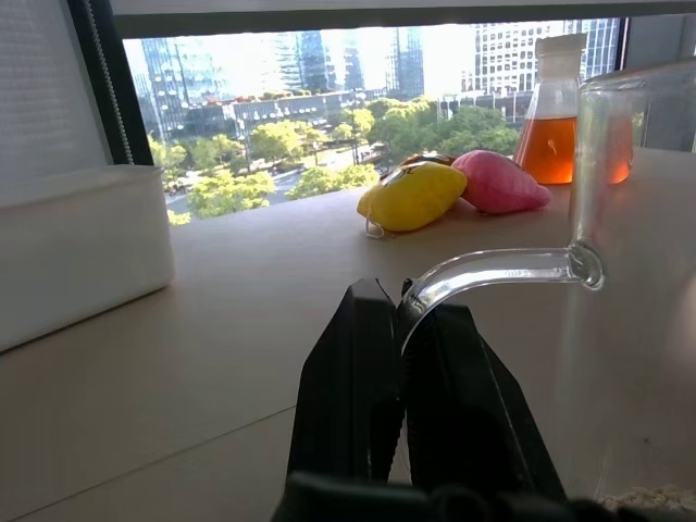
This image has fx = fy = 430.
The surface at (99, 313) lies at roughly thirty-three centimetres from the camera.
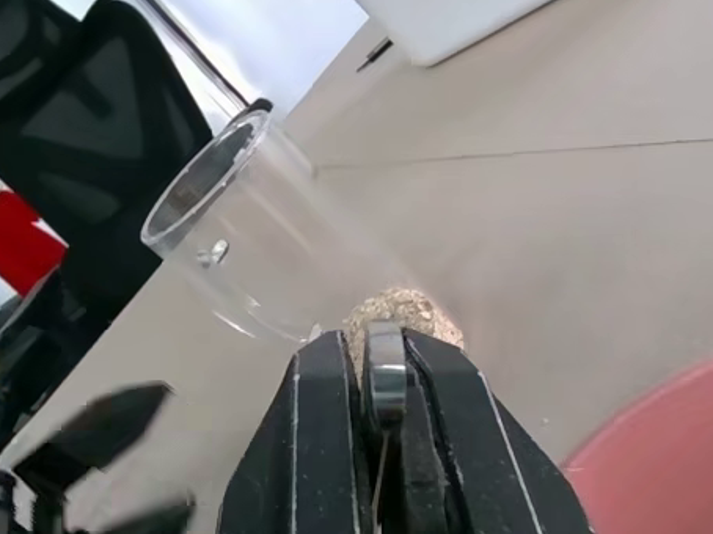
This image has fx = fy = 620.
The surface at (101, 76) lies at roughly one hundred five centimetres from the camera.
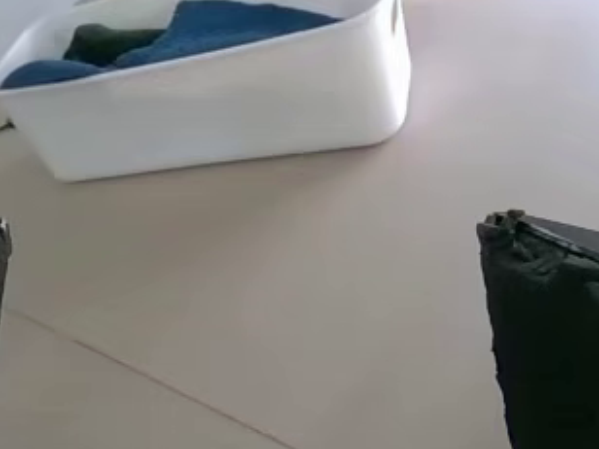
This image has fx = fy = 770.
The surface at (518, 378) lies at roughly ten centimetres from the camera.
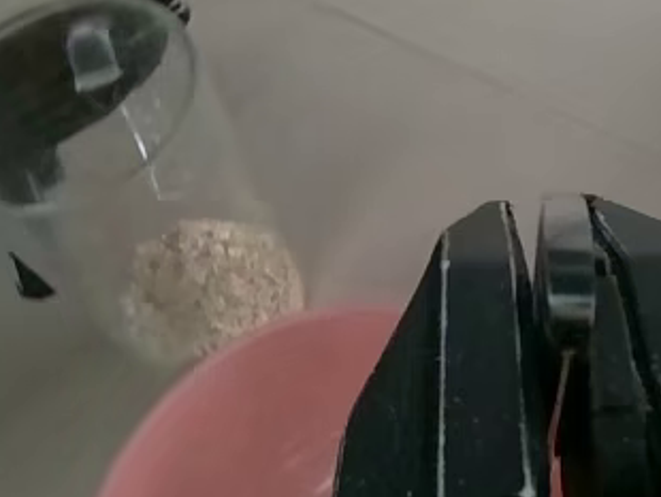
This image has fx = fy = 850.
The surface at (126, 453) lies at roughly twenty-two centimetres from the camera.
